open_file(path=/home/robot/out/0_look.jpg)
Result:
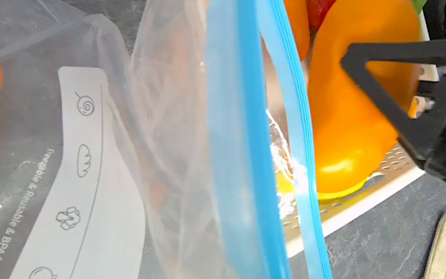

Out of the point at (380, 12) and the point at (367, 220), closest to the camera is the point at (380, 12).
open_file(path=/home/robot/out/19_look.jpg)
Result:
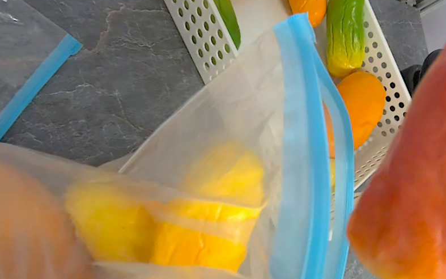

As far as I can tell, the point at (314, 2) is 485 mm from the camera.
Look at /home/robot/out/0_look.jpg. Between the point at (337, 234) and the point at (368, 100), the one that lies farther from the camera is the point at (337, 234).
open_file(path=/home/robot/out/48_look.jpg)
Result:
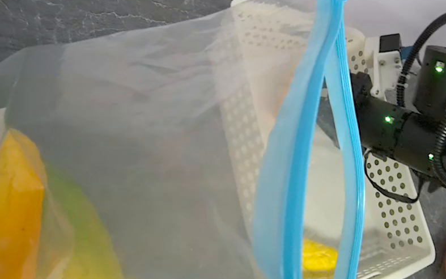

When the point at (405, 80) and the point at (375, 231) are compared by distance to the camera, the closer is the point at (405, 80).
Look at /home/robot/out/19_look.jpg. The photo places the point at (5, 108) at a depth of 342 mm.
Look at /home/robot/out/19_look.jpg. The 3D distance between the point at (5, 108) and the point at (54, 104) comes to 34 mm.
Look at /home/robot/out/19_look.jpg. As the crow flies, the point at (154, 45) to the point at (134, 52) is 23 mm.
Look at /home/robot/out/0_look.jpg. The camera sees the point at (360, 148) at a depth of 200 mm.
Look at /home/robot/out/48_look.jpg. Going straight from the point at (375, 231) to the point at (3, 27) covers 508 mm.
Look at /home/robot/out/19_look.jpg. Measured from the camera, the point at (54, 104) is 361 mm away.
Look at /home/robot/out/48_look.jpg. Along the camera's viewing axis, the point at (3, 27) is 403 mm out.
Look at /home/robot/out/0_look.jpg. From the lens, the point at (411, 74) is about 193 mm away.
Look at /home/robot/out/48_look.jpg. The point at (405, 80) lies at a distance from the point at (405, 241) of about 268 mm.
